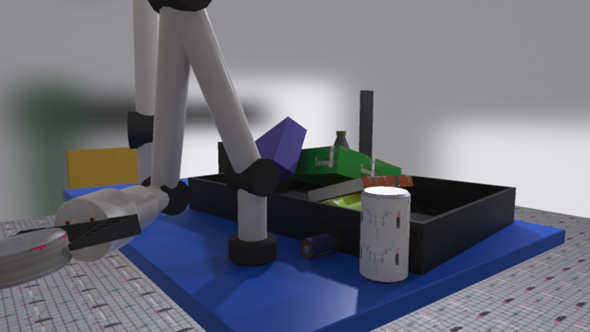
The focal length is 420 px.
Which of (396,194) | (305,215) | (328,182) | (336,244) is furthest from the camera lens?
(328,182)

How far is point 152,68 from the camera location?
3.506 ft

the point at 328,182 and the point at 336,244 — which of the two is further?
the point at 328,182

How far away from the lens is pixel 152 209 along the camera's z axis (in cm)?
59.5

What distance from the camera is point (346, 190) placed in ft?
2.667

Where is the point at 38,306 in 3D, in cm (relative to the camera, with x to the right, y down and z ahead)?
(-149.1, 81.7, 245.9)

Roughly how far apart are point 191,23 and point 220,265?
34.5 centimetres

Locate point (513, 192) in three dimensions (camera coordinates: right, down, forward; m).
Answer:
(0.445, 0.054, 0.862)

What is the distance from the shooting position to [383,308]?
20.12 inches

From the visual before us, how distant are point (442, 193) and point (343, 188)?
11.62 inches

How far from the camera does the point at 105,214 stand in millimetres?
492

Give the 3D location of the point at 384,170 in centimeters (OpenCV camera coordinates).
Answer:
(20.6, 1.0, 97.9)

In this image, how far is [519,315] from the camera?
236.3cm

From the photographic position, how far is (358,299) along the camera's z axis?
521 millimetres

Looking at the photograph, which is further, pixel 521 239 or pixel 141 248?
pixel 521 239

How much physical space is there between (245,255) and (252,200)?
81mm

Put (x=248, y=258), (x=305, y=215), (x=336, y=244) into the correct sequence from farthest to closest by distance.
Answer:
(x=305, y=215) → (x=336, y=244) → (x=248, y=258)

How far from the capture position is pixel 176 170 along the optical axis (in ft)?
2.131

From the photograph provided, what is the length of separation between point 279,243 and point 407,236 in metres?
0.252

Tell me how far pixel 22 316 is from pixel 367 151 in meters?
2.244

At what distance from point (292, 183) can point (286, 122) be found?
1.222ft

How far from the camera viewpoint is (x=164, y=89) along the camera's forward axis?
0.573 meters
